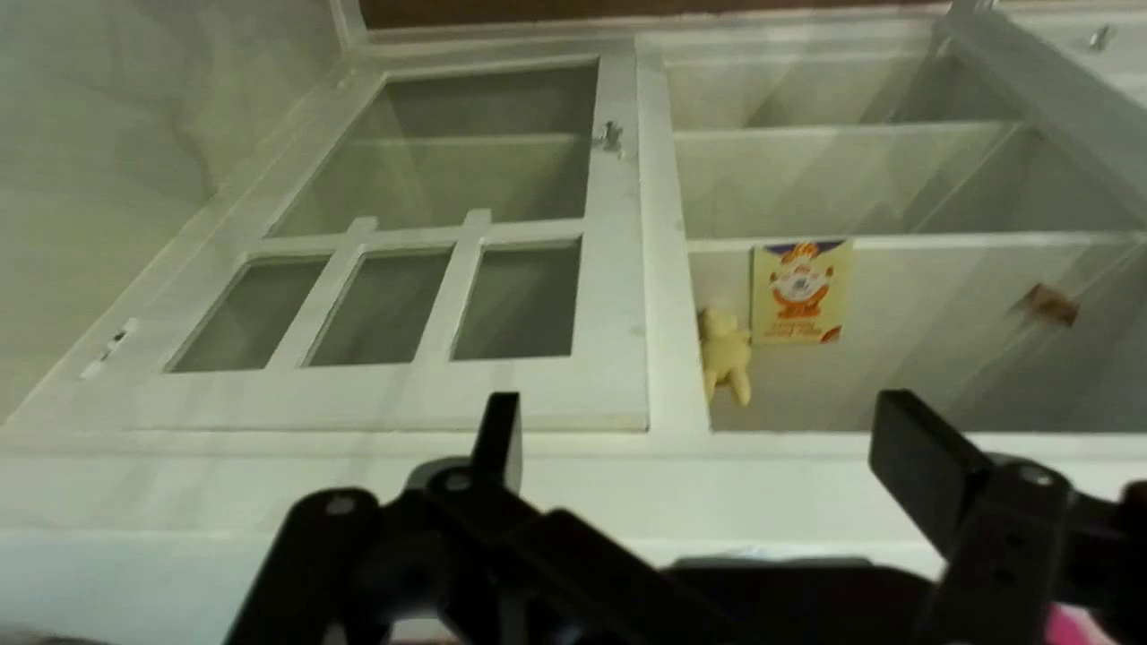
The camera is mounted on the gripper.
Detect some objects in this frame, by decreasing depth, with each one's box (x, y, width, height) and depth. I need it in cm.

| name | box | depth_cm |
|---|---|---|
| white wooden cabinet | [0, 3, 1147, 550] | 74.7 |
| yellow stuffed toy | [700, 307, 51, 100] | 73.4 |
| yellow cartoon card | [751, 240, 102, 104] | 72.6 |
| small brown object | [1022, 283, 58, 44] | 71.5 |

